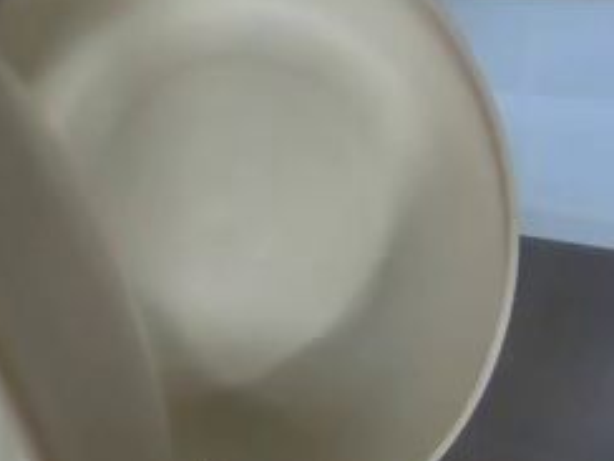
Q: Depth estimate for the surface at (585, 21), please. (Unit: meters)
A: 0.25 m
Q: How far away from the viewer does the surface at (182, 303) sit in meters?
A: 0.28 m
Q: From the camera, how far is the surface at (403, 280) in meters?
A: 0.25 m
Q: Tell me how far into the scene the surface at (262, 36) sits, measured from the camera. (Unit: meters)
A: 0.26 m
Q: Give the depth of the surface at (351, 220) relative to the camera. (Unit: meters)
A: 0.26 m
